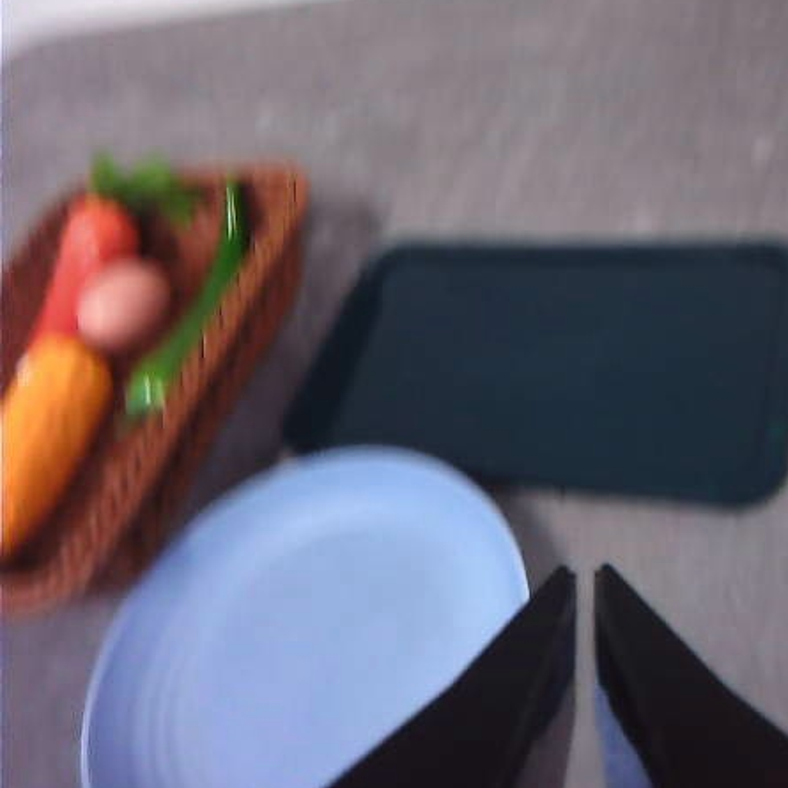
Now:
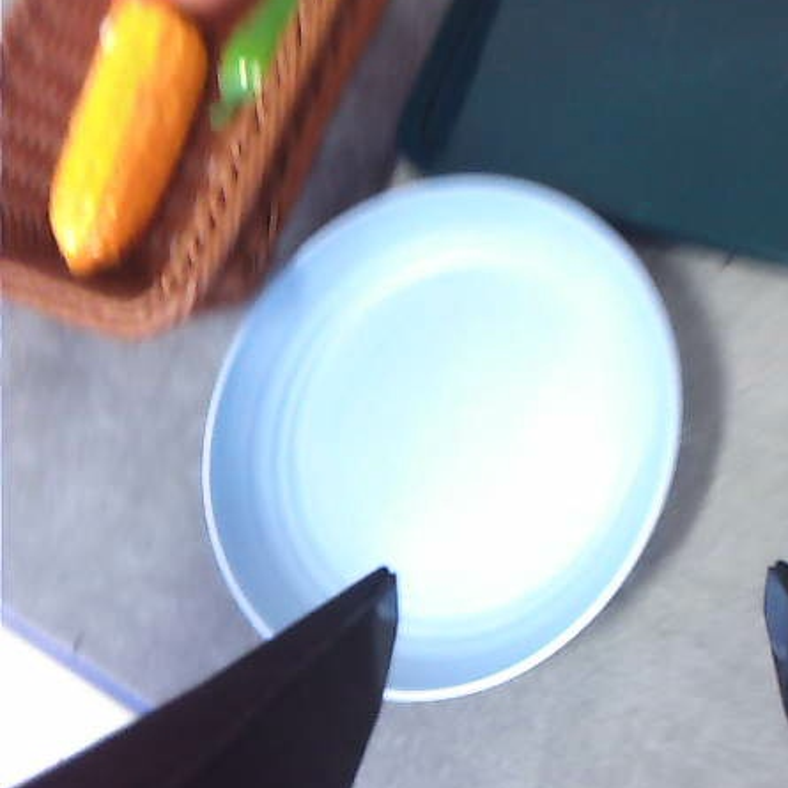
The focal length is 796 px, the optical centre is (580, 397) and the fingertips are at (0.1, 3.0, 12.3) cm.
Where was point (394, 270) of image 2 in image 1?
[276, 538]
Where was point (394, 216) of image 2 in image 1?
[278, 492]
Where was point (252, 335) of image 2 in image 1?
[140, 607]
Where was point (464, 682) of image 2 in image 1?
out of view
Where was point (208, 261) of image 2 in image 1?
[107, 540]
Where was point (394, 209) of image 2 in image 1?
[278, 487]
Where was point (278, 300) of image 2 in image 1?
[166, 573]
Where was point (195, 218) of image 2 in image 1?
[90, 512]
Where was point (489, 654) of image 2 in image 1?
out of view
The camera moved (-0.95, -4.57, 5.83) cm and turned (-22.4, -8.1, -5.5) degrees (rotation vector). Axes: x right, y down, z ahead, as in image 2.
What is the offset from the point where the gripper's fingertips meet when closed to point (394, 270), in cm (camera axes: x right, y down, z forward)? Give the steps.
In image 1: (276, 538)
Lens distortion: small
Without the rotation = (276, 538) rotated by (22.4, 8.1, 5.5) degrees = (400, 199)
Shift in y = 199 - 270 = -71 px
Pixels from centre = 199 - 397 = -198 px
Depth = (focal length · move down - pixels from centre · move ahead) / shift = (796 · (-4.57) - (-198) · 5.83) / (-71) = (-3637.72 - (-1154.34)) / (-71) = -2483.38 / (-71) = 35.0 cm
Right of the camera = (x - centre x) · depth / focal length = (394 - 580) · 35.0 / 796 = -8.2 cm
Down from the camera = (y - centre y) · depth / focal length = (270 - 397) · 35.0 / 796 = -5.6 cm
From the fingertips = (right, down, depth) - fingertips = (-8.2, -5.6, 35.0) - (0.1, 3.0, 12.3) = (-8.3, -8.6, 22.7) cm
Between the fingers? no
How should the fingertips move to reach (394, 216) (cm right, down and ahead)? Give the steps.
In image 1: (278, 492)
Lens distortion: small
Without the rotation = (278, 492) rotated by (22.4, 8.1, 5.5) degrees = (401, 153)
Shift in y = 153 - 216 = -63 px
Pixels from centre = 153 - 397 = -244 px
Depth = (focal length · move down - pixels from centre · move ahead) / shift = (796 · (-4.57) - (-244) · 5.83) / (-63) = (-3637.72 - (-1422.52)) / (-63) = -2215.2 / (-63) = 35.2 cm
Right of the camera = (x - centre x) · depth / focal length = (394 - 580) · 35.2 / 796 = -8.2 cm
Down from the camera = (y - centre y) · depth / focal length = (216 - 397) · 35.2 / 796 = -8.0 cm
From the fingertips = (right, down, depth) - fingertips = (-8.2, -8.0, 35.2) - (0.1, 3.0, 12.3) = (-8.3, -11.0, 22.9) cm
Between the fingers? no
